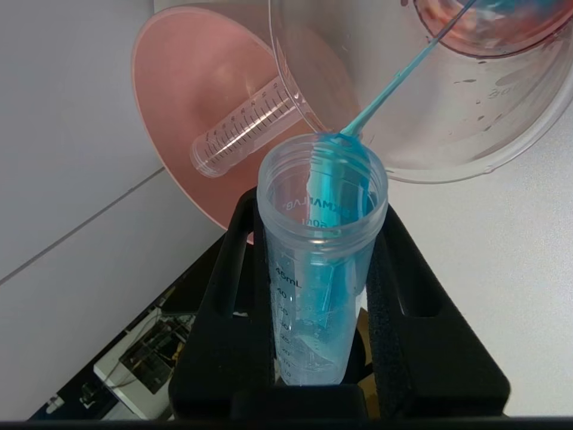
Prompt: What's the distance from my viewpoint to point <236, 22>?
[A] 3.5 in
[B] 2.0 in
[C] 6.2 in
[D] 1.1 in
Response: C

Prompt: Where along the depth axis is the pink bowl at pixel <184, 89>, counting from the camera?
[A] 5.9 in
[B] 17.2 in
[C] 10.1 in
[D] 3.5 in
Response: C

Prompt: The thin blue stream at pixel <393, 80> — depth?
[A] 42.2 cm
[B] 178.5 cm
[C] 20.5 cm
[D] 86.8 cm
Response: C

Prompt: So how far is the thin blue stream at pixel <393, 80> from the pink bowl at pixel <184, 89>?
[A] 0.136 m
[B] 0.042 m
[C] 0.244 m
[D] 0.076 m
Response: A

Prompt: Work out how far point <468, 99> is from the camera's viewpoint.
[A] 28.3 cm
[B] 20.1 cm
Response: B

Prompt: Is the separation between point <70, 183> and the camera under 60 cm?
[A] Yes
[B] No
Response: A

